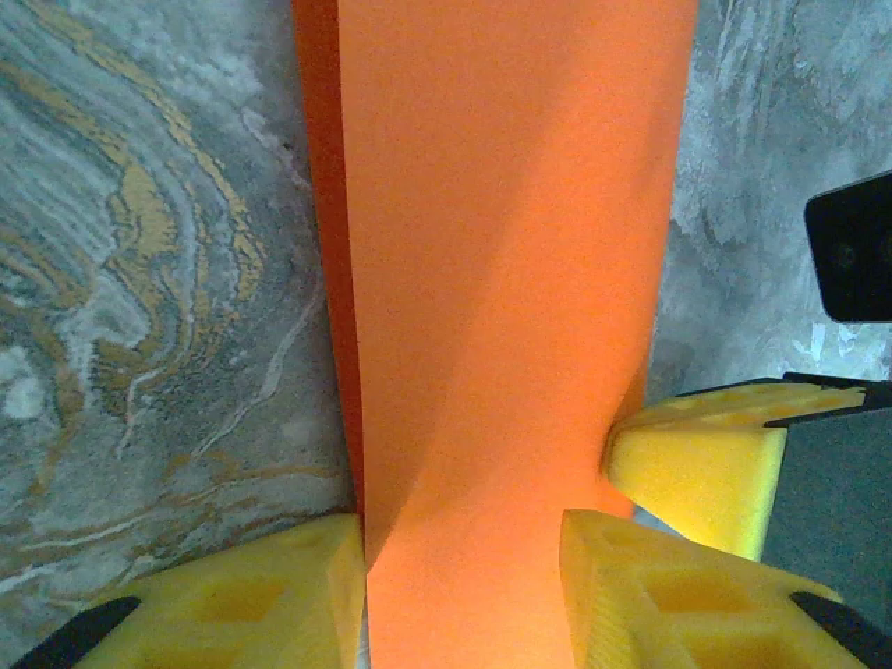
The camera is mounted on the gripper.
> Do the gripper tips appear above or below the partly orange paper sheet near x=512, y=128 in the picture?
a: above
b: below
b: below
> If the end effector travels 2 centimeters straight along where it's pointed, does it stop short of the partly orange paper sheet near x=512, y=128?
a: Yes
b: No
a: Yes
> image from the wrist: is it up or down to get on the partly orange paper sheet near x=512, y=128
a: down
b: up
b: up
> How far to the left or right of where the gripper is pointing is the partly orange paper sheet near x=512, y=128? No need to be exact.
right 1 centimeter
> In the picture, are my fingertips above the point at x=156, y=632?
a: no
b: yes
b: yes
